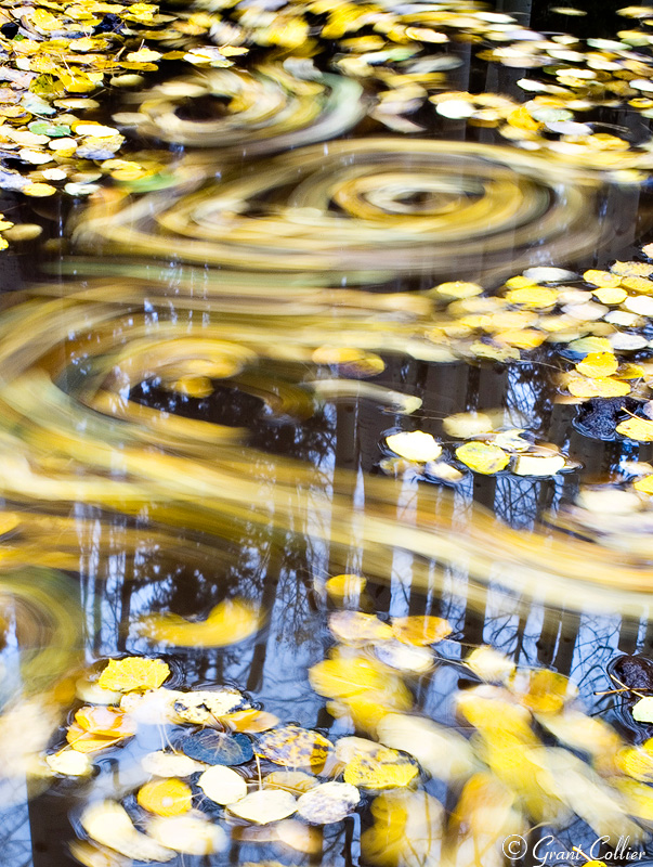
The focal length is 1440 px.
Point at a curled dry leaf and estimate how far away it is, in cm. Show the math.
Pixel: (217, 748)
Endpoints: (179, 743), (252, 751)
Apparent span = √((252 - 179)² + (751 - 743)²) = 73 px
Actual span ≈ 4.6 cm
Distance from the camera = focal length · actual span / apparent span = 1440 · 4.6 / 73 = 90.7 cm
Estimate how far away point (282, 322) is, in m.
1.262
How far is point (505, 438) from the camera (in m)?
1.138
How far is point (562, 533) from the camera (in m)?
1.054
